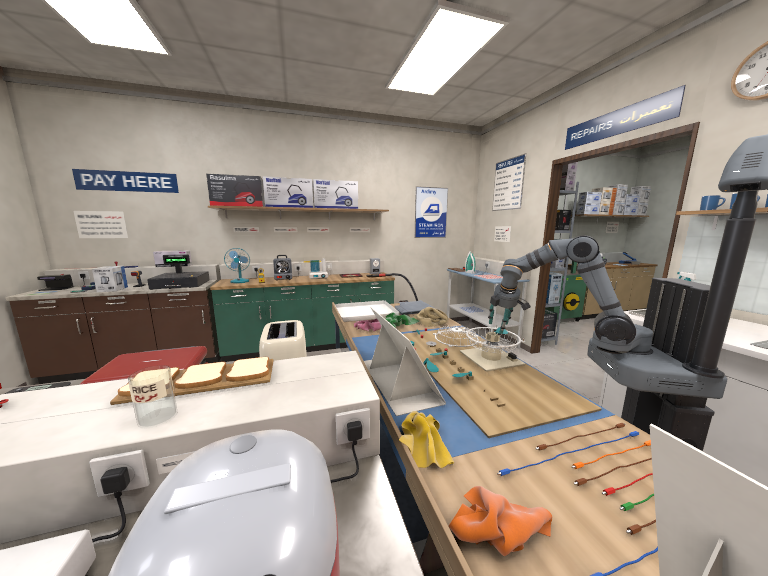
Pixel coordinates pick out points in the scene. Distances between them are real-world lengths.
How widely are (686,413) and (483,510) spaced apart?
0.90 meters

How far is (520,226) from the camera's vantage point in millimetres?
3444

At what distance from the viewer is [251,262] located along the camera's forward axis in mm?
3494

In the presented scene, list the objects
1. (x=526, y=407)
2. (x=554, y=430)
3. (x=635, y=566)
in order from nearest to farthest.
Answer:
1. (x=635, y=566)
2. (x=554, y=430)
3. (x=526, y=407)

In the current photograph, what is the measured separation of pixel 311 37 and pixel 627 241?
6.08m

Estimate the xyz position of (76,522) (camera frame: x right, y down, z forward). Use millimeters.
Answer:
(-612, 467, 561)

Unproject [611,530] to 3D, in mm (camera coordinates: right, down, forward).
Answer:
(473, 505, 586)

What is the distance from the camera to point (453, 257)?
430.9 centimetres

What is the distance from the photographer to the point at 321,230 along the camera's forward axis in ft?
12.01

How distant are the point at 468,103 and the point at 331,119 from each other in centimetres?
163.8

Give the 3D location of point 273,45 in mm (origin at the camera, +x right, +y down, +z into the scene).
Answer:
(-885, -1943, 2257)

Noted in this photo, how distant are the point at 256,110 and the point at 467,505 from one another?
3.94 meters

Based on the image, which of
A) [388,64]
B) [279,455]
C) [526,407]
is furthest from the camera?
[388,64]

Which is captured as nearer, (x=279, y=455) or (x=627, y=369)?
(x=279, y=455)

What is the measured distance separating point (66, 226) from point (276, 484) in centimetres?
412.9

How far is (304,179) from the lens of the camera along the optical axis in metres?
3.19

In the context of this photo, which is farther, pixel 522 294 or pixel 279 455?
pixel 522 294

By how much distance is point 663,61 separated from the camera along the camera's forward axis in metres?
2.05

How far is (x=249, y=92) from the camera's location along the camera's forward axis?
3037 mm

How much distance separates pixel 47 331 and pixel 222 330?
4.662 ft

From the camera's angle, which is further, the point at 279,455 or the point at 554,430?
the point at 554,430

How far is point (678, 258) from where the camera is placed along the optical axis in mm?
2033

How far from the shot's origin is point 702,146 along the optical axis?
1.88 meters
